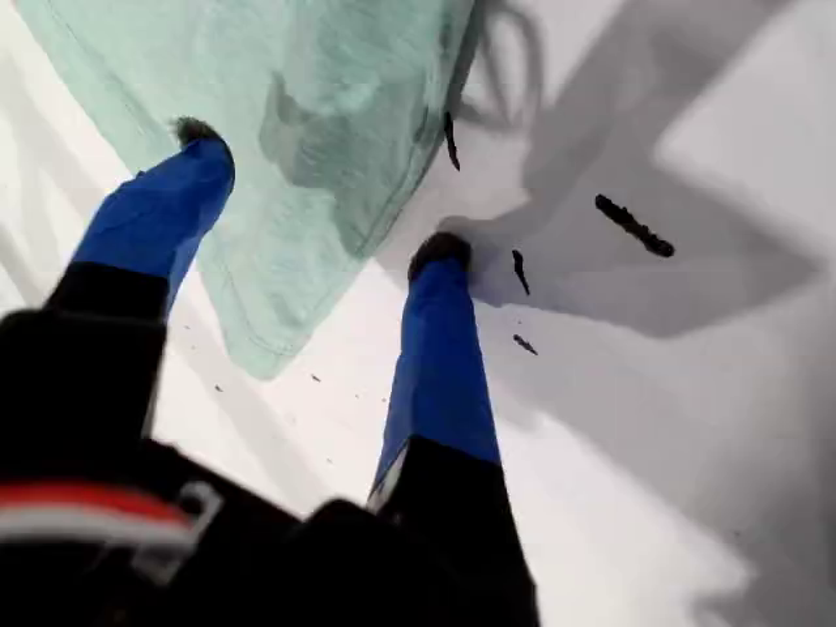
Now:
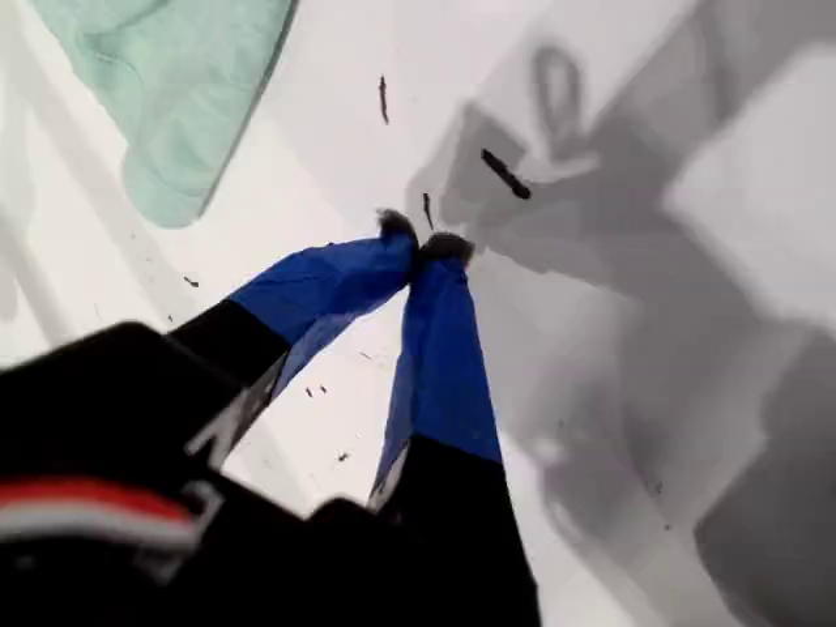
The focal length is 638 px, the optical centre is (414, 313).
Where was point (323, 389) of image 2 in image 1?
hidden
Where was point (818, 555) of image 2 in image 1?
out of view
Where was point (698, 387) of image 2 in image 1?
out of view
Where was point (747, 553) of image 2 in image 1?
out of view
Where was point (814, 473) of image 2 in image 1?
out of view
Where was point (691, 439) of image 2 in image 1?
out of view
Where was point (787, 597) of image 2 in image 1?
out of view
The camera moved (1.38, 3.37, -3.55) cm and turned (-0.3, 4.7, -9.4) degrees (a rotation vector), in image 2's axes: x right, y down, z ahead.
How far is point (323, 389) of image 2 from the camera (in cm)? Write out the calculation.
Match in image 1: hidden, so can't triangulate
Depth by eye: about 22.7 cm
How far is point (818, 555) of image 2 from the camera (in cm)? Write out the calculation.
Match in image 1: out of view, so can't triangulate
Depth by eye: about 12.7 cm
